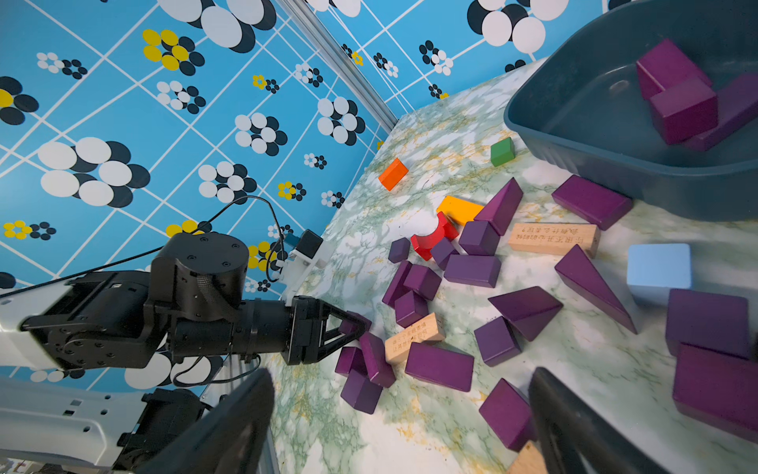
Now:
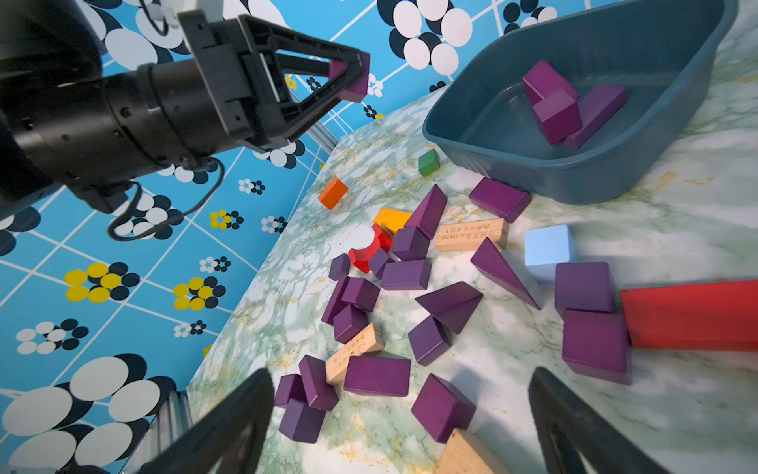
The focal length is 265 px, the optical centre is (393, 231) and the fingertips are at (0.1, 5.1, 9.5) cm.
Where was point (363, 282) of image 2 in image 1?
[426, 271]
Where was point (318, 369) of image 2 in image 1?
[377, 347]
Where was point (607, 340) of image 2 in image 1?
[736, 389]
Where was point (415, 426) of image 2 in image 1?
[477, 424]
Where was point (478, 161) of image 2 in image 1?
[568, 157]
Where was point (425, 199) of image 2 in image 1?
[500, 193]
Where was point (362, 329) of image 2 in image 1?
[423, 317]
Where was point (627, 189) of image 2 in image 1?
out of view
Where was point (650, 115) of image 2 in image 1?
out of view
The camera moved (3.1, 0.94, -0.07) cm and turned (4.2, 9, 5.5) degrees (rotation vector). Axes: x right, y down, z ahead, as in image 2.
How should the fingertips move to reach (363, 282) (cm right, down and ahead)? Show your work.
Same point in image 1: (426, 271)
Lens distortion: small
Corrected for the turn = (426, 271) rotated by (-4.2, -9, -5.5) degrees = (389, 289)
Shift in x = 389 - 363 = 26 px
Pixels from centre = 389 - 393 = -4 px
Depth = (focal length * move right - pixels from centre * move ahead) / shift = (265 * 3.1 - (-4) * (-0.07)) / 26 = (821.5 - 0.28) / 26 = 821.22 / 26 = 31.6 cm
Right of the camera ≈ -3.6 cm
Down from the camera ≈ 5.7 cm
Offset = (right, down, depth) - fingertips = (-3.6, 5.7, 31.6) - (0.1, 5.1, 9.5) = (-3.7, 0.6, 22.1) cm
Would closing now pinch that exact spot? no
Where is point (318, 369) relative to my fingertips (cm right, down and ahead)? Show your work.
Same point in image 1: (377, 347)
Lens distortion: small
Corrected for the turn = (377, 347) rotated by (-4.2, -9, -5.5) degrees = (346, 377)
Shift in x = 346 - 318 = 28 px
Pixels from centre = 346 - 393 = -47 px
Depth = (focal length * move right - pixels from centre * move ahead) / shift = (265 * 3.1 - (-47) * (-0.07)) / 28 = (821.5 - 3.29) / 28 = 818.21 / 28 = 29.2 cm
Right of the camera ≈ -8.4 cm
Down from the camera ≈ 14.2 cm
Offset = (right, down, depth) - fingertips = (-8.4, 14.2, 29.2) - (0.1, 5.1, 9.5) = (-8.5, 9.1, 19.7) cm
Would closing now pinch that exact spot? no
